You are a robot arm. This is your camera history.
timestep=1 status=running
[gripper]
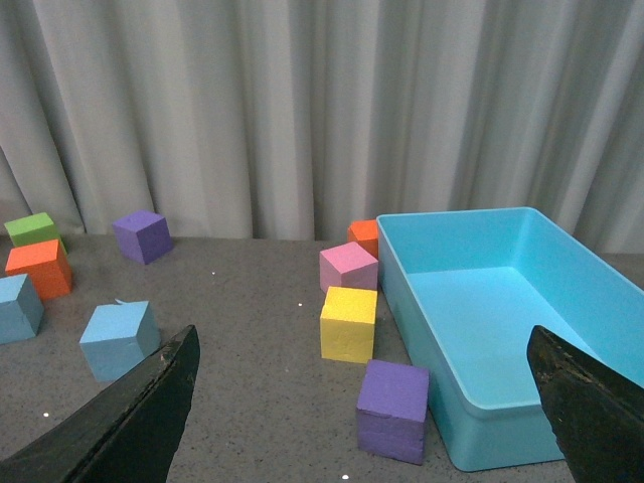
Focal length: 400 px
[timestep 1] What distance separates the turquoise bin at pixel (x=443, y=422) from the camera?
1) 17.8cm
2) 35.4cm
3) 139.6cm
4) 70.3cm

2

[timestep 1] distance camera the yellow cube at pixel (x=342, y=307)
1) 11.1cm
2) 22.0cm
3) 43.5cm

3

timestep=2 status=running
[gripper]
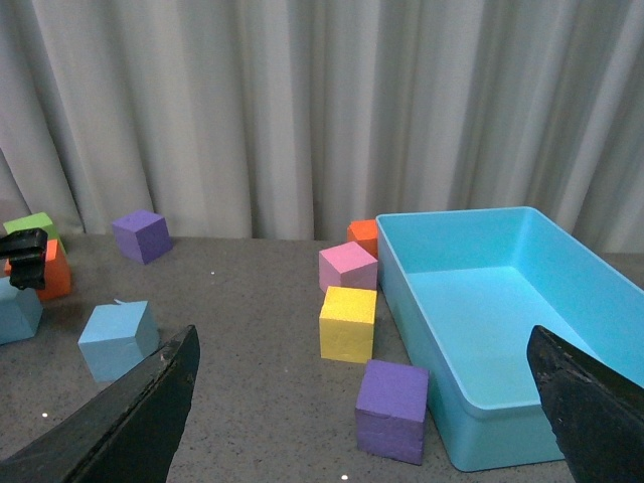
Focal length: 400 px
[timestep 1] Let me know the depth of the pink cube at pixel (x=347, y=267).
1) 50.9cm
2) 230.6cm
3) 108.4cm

1

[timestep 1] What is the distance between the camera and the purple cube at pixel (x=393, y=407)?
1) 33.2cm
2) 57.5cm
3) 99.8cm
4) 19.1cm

1

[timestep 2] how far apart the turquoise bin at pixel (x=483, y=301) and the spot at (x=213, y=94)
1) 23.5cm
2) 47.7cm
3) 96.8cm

2

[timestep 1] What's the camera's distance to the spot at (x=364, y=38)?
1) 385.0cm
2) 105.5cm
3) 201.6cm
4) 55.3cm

4

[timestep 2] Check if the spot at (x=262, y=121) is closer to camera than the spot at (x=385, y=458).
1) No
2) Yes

1

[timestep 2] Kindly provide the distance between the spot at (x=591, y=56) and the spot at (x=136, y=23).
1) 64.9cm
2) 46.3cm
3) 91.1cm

1

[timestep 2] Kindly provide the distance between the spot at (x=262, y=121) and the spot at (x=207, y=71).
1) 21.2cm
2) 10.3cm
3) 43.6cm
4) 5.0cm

2

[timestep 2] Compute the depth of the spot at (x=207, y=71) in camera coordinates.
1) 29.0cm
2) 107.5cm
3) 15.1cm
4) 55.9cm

4

